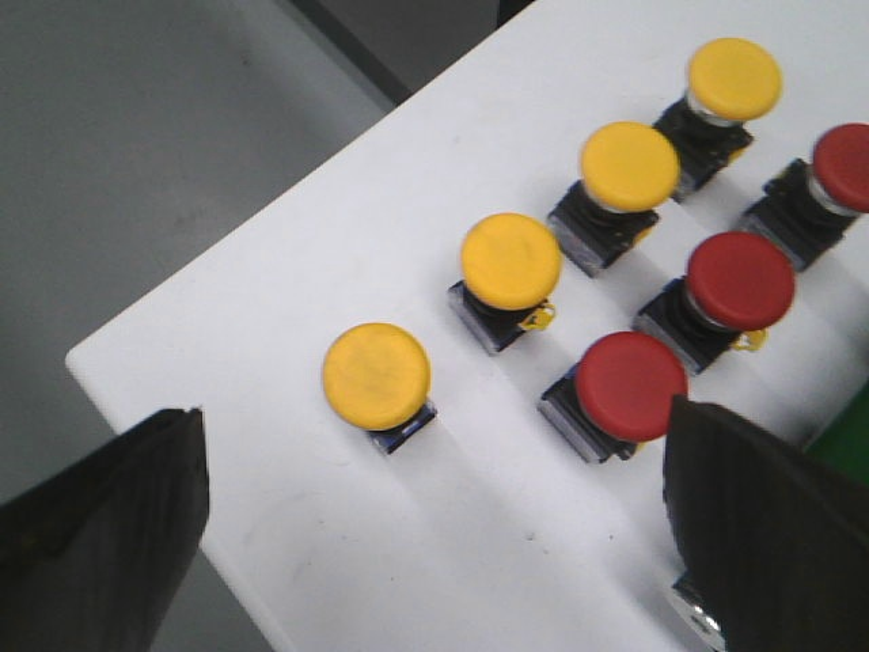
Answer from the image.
<question>A hand reaching in from which edge of the photo is less likely to knock the red button at (629,379), left or right?</question>
<answer>Left.</answer>
<question>One person says the red button at (629,379) is left of the yellow button at (375,366) in the camera view; another says right. Which word did the correct person use: right or left?</question>
<answer>Right.</answer>
